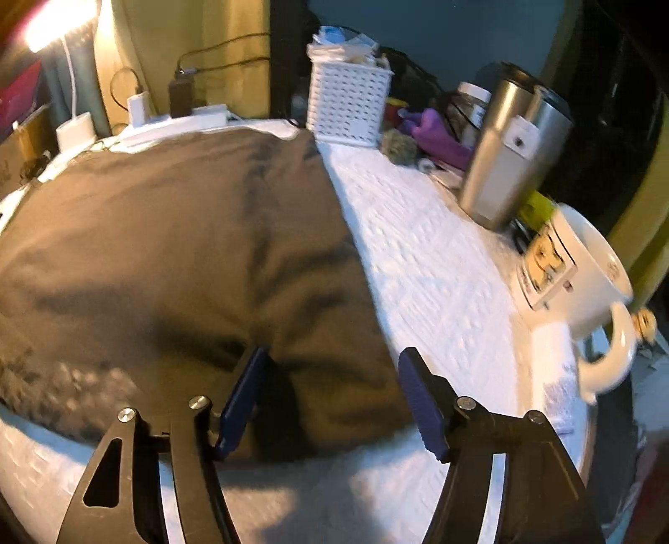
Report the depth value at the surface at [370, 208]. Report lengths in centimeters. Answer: 21.5 cm.
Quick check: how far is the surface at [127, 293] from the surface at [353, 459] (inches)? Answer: 6.0 in.
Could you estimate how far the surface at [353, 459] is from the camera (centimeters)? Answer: 9.9 cm.
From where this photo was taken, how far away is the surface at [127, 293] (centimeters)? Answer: 11.9 cm.
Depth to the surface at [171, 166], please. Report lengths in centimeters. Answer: 20.6 cm.
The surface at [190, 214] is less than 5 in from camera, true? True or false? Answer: False.
